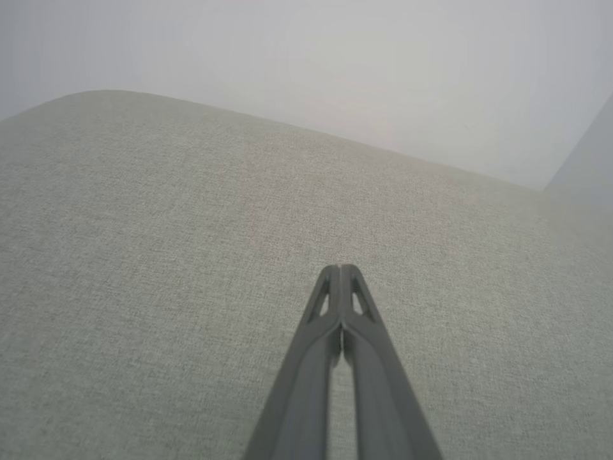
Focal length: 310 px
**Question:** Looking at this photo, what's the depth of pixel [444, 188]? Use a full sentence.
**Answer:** Pixel [444, 188] is at a depth of 0.384 m.

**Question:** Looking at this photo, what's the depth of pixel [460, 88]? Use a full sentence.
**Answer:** Pixel [460, 88] is at a depth of 0.580 m.

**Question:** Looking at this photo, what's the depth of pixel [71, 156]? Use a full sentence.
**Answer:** Pixel [71, 156] is at a depth of 0.322 m.

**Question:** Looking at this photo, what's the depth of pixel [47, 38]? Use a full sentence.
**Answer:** Pixel [47, 38] is at a depth of 0.623 m.

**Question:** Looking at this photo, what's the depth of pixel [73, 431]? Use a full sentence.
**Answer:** Pixel [73, 431] is at a depth of 0.166 m.

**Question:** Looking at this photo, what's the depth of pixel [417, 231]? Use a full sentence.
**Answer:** Pixel [417, 231] is at a depth of 0.301 m.

